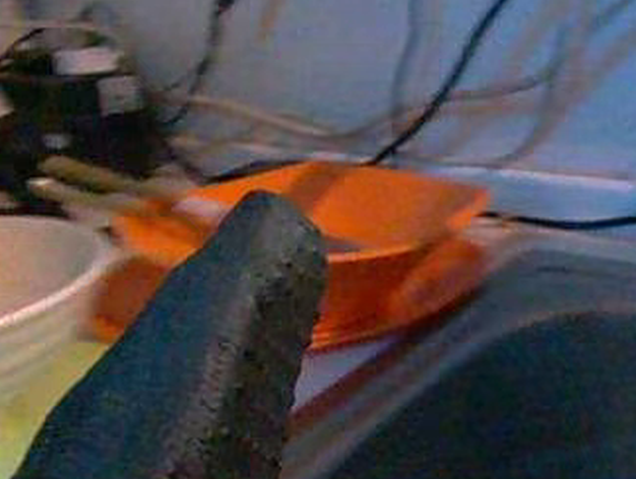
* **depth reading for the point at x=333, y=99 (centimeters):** 64
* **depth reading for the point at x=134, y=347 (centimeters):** 7
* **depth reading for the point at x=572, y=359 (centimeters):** 43
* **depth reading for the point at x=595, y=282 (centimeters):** 45
